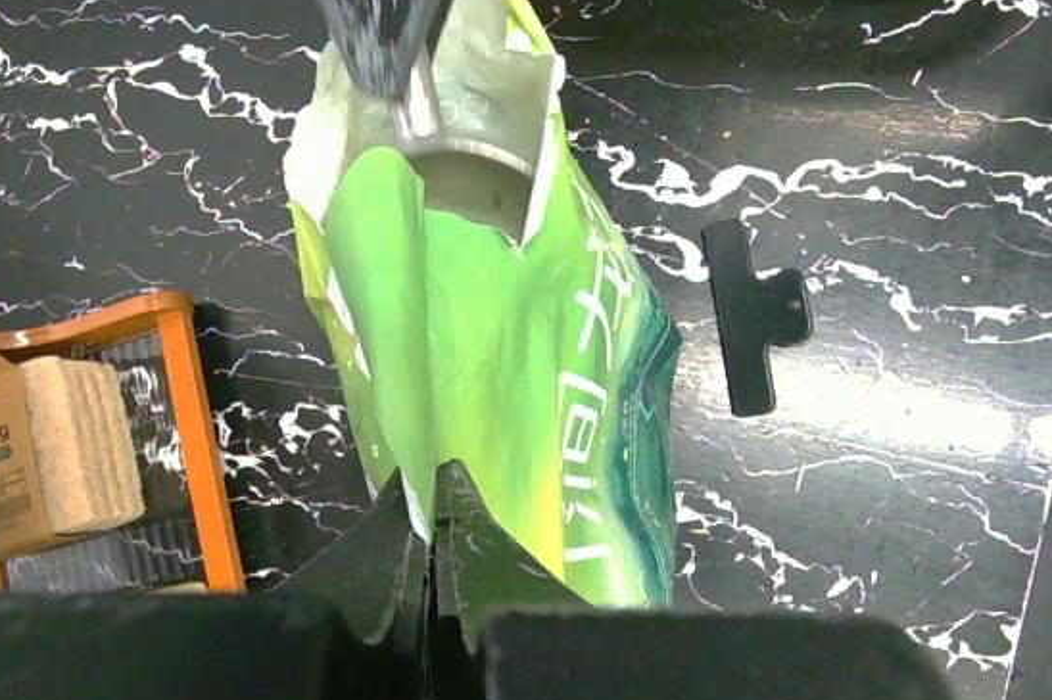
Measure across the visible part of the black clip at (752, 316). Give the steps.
Actual span: about 4.4 cm
Opposite edges: (719, 322), (809, 307)
Span in the image = sqrt((809 - 719)^2 + (322 - 307)^2) = 91 px
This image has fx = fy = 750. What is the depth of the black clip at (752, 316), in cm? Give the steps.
Depth = focal length * actual span / span in the image = 750 * 4.4 / 91 = 36.3 cm
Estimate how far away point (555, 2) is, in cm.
42.5
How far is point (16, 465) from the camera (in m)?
0.415
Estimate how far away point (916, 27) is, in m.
0.375
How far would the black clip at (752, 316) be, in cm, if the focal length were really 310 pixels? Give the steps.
Depth = focal length * actual span / span in the image = 310 * 4.4 / 91 = 15.0 cm
